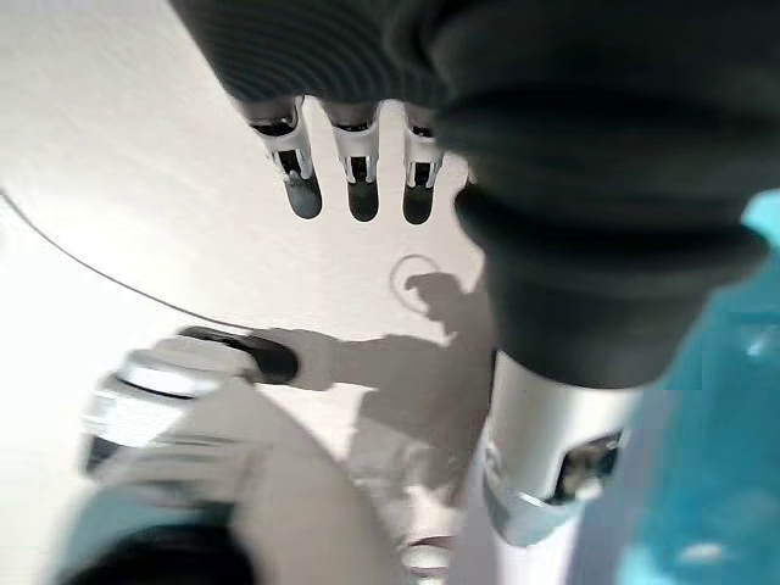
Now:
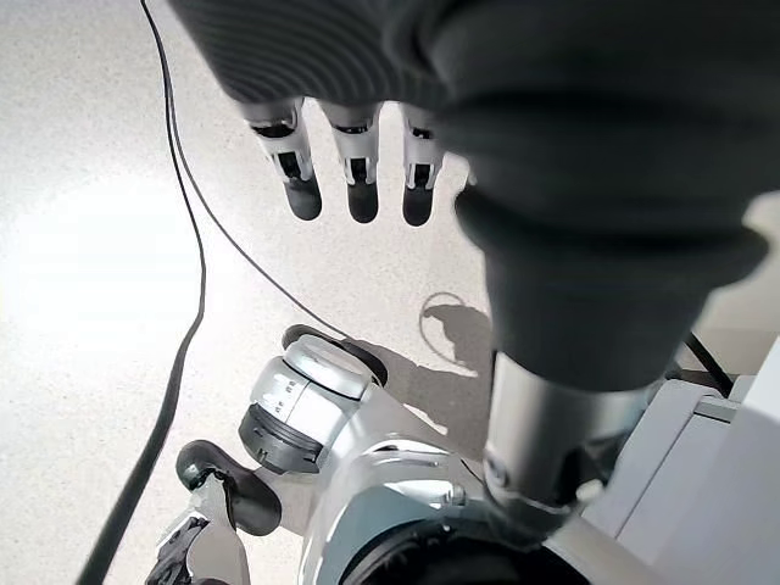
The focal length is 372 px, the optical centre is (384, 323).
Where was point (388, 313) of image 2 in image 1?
[290, 297]
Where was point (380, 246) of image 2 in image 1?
[265, 228]
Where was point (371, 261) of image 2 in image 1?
[258, 245]
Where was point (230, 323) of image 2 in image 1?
[108, 344]
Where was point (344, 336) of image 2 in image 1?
[246, 331]
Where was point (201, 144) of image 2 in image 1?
[19, 150]
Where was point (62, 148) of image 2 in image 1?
out of view
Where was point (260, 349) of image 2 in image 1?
hidden
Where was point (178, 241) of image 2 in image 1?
[19, 266]
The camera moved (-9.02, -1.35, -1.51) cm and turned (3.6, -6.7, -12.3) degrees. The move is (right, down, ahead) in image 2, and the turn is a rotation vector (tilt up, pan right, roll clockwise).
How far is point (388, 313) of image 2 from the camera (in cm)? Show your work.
In image 1: (290, 297)
Lens distortion: small
With the camera's turn undone = (290, 297) rotated by (-3.6, 6.7, 12.3) degrees = (340, 306)
Parallax in x = 340 − 388 = -48 px
Pixels from centre = 340 − 384 = -44 px
Depth = (focal length × move right − pixels from centre × move ahead) ÷ parallax = (372 × (-9.02) − (-44) × (-1.51)) ÷ (-48) = (-3355.44 − 66.44) ÷ (-48) = -3421.88 ÷ (-48) = 71.3 cm
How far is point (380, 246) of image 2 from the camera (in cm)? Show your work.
In image 1: (265, 228)
Lens distortion: small
With the camera's turn undone = (265, 228) rotated by (-3.6, 6.7, 12.3) degrees = (332, 237)
Parallax in x = 332 − 380 = -48 px
Pixels from centre = 332 − 384 = -52 px
Depth = (focal length × move right − pixels from centre × move ahead) ÷ parallax = (372 × (-9.02) − (-52) × (-1.51)) ÷ (-48) = (-3355.44 − 78.52) ÷ (-48) = -3433.96 ÷ (-48) = 71.5 cm
